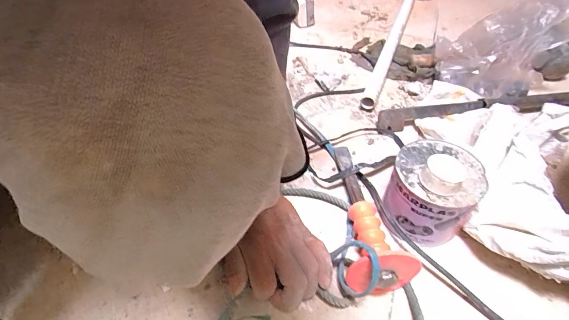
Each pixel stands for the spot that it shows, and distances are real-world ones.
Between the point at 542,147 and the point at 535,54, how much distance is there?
0.166 m

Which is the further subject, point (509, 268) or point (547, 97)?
point (547, 97)

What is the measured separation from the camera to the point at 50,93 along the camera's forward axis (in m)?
0.083

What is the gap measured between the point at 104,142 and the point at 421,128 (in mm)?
524

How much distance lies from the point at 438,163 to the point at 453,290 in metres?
0.148

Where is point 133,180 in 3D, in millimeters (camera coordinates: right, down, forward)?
(-44, 6, 96)

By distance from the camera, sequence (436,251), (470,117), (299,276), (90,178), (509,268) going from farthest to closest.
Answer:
(470,117) > (436,251) > (509,268) > (299,276) > (90,178)

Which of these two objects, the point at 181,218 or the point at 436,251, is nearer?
the point at 181,218

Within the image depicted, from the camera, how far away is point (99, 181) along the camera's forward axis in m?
0.093

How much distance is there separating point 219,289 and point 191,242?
0.288m

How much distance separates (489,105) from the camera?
0.522 metres

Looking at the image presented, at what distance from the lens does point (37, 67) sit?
0.084 m

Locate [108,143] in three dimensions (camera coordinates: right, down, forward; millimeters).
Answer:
(-48, -4, 90)

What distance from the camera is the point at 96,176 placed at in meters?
0.092

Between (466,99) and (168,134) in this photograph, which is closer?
(168,134)

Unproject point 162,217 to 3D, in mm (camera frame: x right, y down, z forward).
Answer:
(-39, 18, 105)

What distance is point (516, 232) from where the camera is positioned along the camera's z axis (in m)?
0.361

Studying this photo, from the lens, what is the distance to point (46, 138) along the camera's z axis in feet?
0.278

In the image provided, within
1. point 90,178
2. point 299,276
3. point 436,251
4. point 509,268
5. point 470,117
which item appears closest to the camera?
point 90,178

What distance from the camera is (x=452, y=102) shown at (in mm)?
556

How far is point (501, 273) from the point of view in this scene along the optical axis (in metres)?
0.388

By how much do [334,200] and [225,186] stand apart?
1.144 ft

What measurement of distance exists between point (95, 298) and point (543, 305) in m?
0.498
